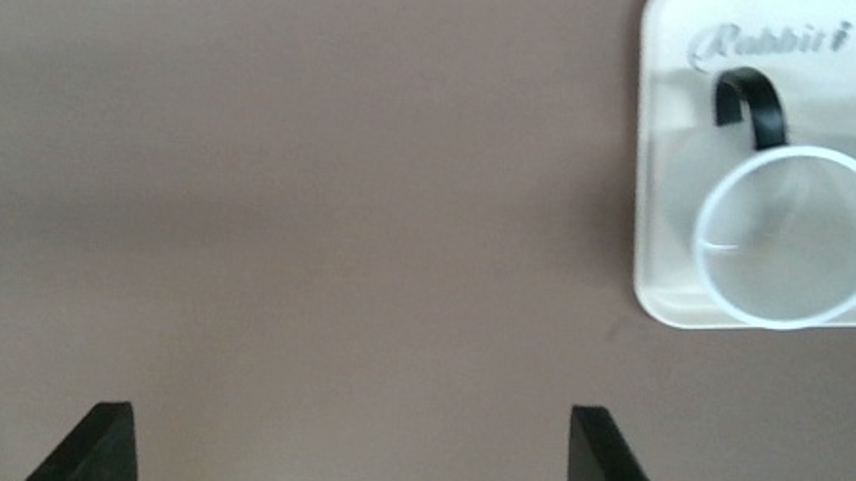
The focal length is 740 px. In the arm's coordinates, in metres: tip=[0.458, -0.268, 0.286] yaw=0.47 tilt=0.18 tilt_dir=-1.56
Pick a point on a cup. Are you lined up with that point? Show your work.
Cup: pixel (790, 236)
Where the gripper would land: (418, 148)
Gap right in the image ≈ 0.218 m
Gap up in the image ≈ -0.050 m
Image right, in the arm's axes = (cos(yaw), sin(yaw)) = (cos(0.47), sin(0.47)) = (0.892, 0.453)
Image up, in the arm's axes = (-sin(yaw), cos(yaw)) = (-0.453, 0.892)
Move = gap right × image right + gap up × image up = 0.218 × (0.892, 0.453) + (-0.050) × (-0.453, 0.892) = (0.217, 0.054) m
Target = tip + move = (0.458, -0.268) + (0.217, 0.054) = (0.675, -0.214) m
Distance to move = √(0.217² + 0.054²) = 0.224 m
Lined up (within 0.02 m)? 0.224 ≥ 0.02, so no
